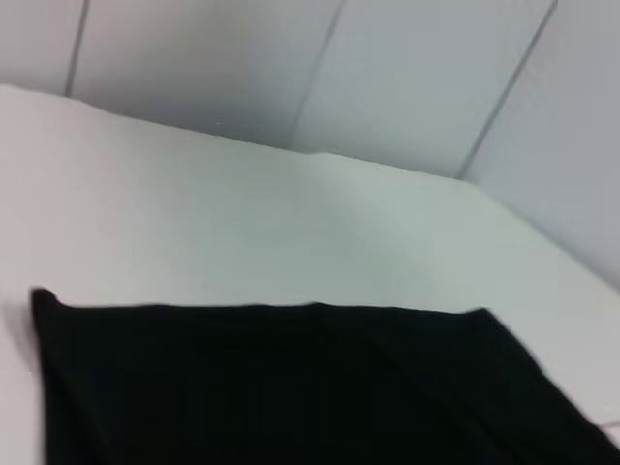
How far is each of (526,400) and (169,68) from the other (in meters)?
0.599

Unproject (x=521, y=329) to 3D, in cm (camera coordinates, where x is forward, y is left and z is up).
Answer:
(70.3, -25.8, -11.1)

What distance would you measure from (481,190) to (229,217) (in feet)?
2.211

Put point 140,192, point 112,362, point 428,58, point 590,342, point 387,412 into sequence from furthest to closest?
point 428,58 > point 590,342 > point 140,192 > point 387,412 > point 112,362

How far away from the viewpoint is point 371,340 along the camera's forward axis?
1.799 feet

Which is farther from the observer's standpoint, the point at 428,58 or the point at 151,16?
the point at 428,58

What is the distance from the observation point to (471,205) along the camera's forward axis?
1051 mm

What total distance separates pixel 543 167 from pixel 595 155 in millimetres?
92

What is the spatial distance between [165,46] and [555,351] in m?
0.617

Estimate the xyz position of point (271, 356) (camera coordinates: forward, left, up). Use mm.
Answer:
(473, 25, -97)

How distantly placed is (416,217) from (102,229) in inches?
19.71

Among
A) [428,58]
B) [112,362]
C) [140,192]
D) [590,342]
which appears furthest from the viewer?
[428,58]

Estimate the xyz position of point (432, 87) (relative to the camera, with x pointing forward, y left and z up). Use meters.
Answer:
(1.038, -0.226, 0.260)

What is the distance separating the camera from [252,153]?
852mm

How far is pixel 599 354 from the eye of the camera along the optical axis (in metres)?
0.729

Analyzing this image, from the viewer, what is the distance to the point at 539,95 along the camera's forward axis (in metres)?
1.084

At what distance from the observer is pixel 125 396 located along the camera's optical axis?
379 mm

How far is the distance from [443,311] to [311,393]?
261 millimetres

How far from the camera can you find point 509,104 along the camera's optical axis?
1130 mm

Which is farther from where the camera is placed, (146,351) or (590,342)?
(590,342)

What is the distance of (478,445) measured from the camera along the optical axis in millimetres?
479

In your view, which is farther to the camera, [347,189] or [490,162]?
[490,162]

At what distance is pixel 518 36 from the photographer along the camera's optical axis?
1.062 m
